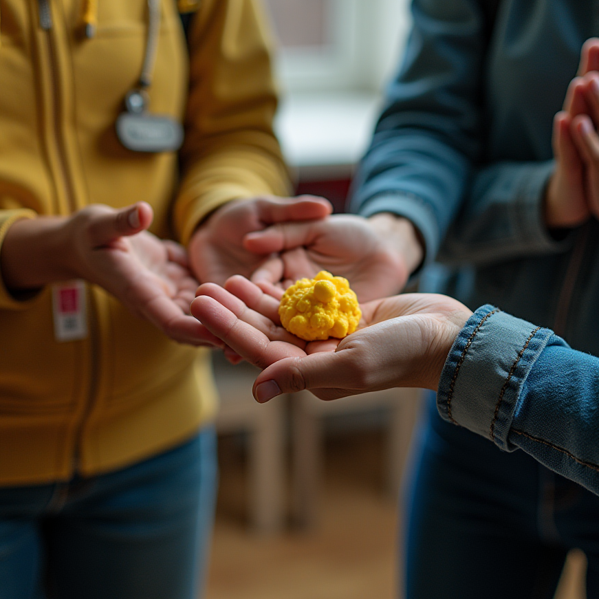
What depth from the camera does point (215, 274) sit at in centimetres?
98

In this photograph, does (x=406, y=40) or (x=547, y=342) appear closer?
(x=547, y=342)

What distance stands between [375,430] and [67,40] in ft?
7.41

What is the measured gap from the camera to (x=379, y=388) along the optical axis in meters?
0.72

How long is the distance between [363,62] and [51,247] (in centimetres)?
235

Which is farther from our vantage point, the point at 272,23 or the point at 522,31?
the point at 272,23

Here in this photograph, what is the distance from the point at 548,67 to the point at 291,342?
52 centimetres

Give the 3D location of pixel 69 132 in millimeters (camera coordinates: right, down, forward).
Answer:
(-294, -214, 925)

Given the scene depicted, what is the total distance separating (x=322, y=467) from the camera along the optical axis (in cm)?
270

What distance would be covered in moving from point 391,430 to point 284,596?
658mm

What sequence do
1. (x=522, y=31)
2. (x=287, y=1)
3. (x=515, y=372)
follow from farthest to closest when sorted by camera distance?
(x=287, y=1) > (x=522, y=31) > (x=515, y=372)

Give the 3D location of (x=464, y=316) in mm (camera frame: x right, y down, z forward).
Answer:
(173, 17, 772)

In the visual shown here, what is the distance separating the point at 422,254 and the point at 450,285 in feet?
0.43

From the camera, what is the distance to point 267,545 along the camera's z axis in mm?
2331

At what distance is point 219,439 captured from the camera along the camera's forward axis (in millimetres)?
2708

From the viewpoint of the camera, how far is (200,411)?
1089 millimetres

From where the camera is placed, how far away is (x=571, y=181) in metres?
0.95

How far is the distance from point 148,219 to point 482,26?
585 millimetres

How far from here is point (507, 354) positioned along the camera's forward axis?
70cm

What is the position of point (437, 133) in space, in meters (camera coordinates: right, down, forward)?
(0.21, -0.25, 1.10)

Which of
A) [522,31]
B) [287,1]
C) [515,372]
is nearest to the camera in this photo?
[515,372]

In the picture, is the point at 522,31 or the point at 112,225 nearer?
the point at 112,225

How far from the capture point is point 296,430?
91.5 inches
